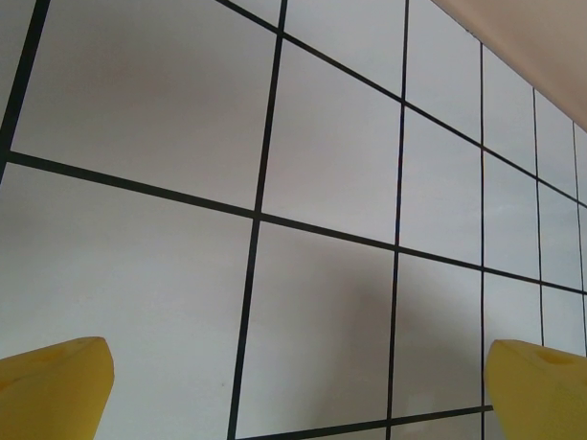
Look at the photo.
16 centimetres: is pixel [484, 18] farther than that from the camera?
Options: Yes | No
Yes
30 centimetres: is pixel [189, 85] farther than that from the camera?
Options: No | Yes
No
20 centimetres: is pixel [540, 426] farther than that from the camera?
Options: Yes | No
No
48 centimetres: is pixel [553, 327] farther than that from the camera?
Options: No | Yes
No
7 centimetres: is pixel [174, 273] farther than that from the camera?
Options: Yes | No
Yes
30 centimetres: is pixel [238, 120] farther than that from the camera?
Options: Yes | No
No
